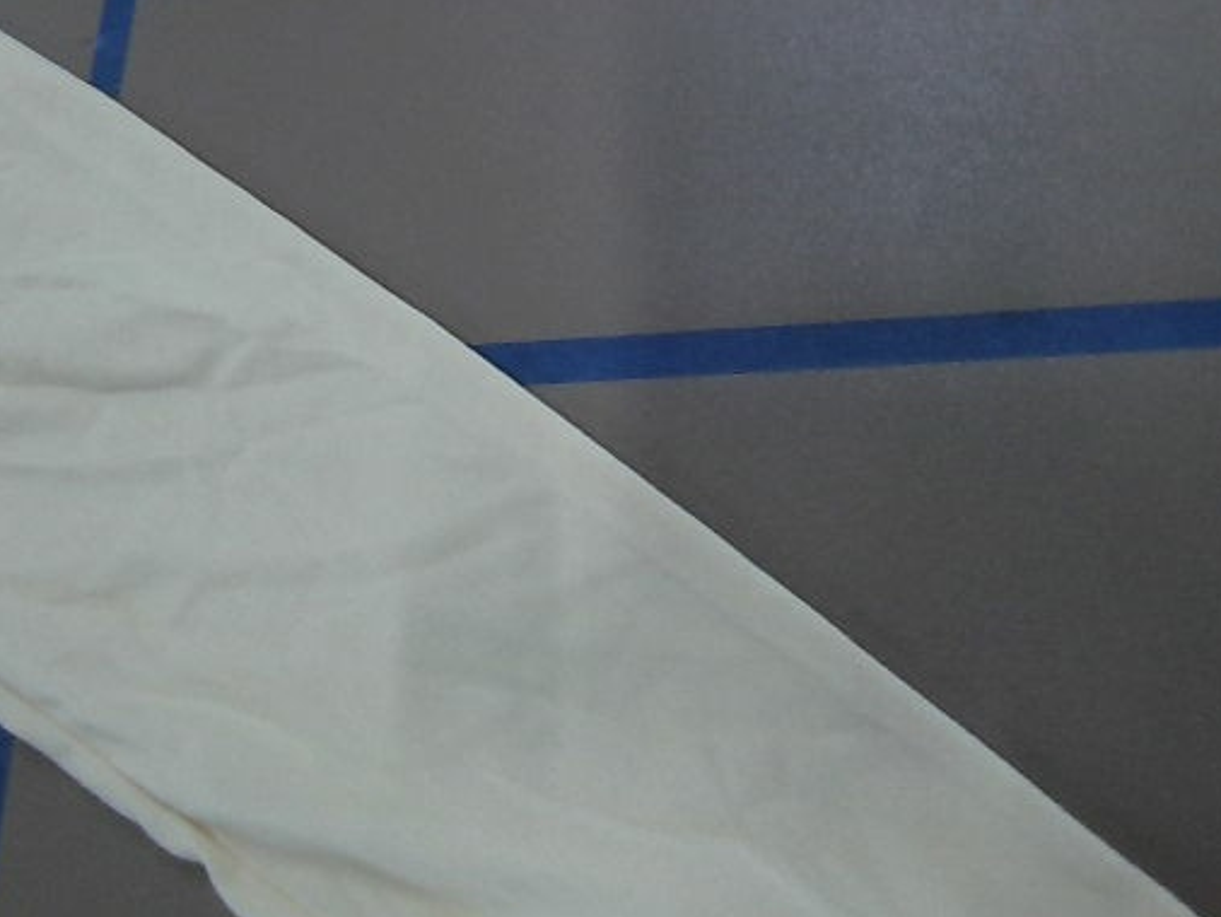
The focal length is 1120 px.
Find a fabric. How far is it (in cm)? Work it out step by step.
Pixel: (249, 544)
Opposite edges: (225, 897), (575, 433)
Size in pixels = sqrt((575 - 225)**2 + (897 - 433)**2) = 581 px
Actual size ~ 11.7 cm
Depth = focal length * actual size / size in pixels = 1120 * 11.7 / 581 = 22.6 cm
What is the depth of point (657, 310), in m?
0.241
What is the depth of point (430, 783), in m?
0.223
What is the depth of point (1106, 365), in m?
0.219
